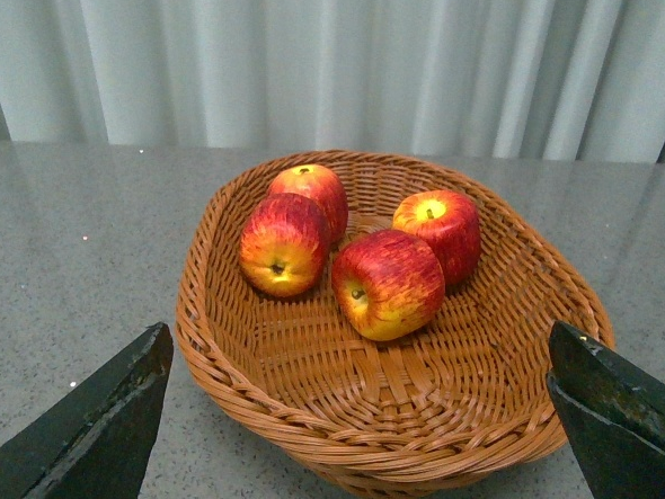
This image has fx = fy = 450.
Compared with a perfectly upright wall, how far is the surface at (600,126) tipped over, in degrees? 2
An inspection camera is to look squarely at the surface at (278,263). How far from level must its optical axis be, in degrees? 2
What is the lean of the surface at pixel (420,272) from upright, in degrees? 41
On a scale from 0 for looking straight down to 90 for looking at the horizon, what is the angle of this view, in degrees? 59
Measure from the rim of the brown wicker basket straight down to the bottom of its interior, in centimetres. 5.6
